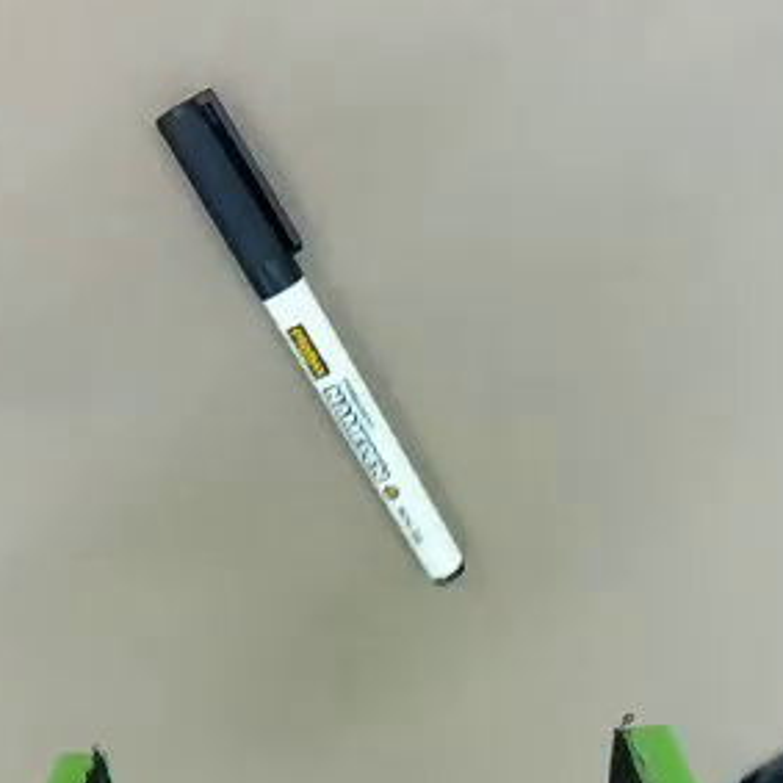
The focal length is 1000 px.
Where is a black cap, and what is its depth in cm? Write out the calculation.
Pixel: (208, 148)
Edges: (181, 102), (289, 286)
Apparent size = √((289 − 181)² + (286 − 102)²) = 213 px
Actual size ≈ 5.1 cm
Depth = focal length × actual size / apparent size = 1000 × 5.1 / 213 = 23.9 cm
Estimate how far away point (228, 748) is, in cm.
28.7
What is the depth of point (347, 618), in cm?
27.2
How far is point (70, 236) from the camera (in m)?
0.239
